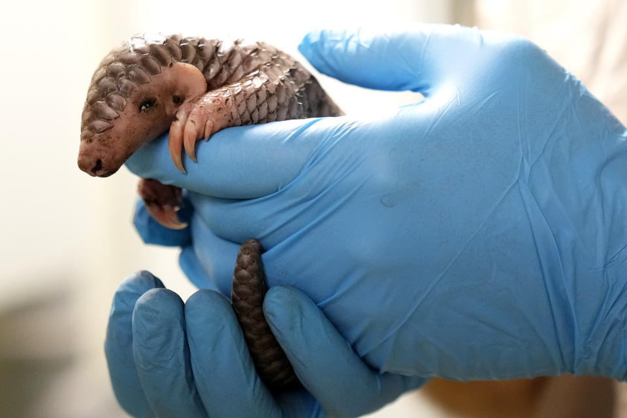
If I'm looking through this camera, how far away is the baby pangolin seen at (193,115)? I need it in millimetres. 261 millimeters
